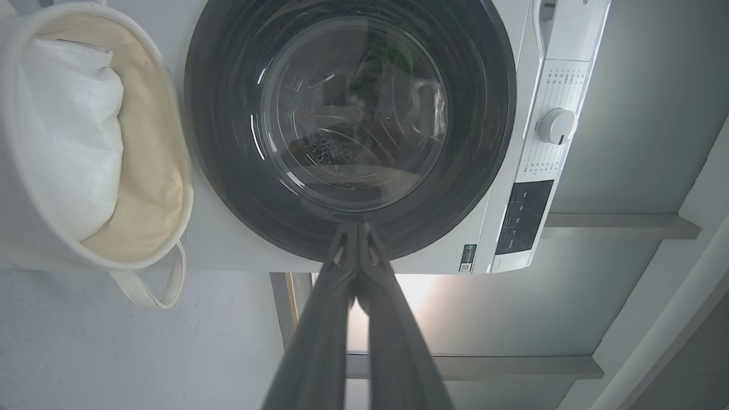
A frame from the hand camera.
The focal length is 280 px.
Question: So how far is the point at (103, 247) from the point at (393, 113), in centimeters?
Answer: Close to 44.1 centimeters.

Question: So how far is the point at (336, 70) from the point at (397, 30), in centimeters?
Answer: Close to 10.8 centimeters.

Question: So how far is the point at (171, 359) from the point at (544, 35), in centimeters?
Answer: Close to 107.4 centimeters.

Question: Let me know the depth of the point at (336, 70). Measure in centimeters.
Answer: Looks like 44.2 centimeters.

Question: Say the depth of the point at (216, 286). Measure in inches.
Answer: Close to 37.6 inches.

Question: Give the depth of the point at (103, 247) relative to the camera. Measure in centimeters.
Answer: Somewhere near 33.9 centimeters.

